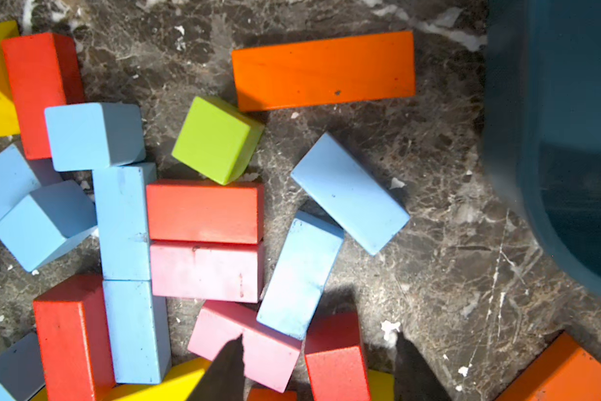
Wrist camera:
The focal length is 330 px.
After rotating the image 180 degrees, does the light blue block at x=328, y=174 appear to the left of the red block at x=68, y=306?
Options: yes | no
yes
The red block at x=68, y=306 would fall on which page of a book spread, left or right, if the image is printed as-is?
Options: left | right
left
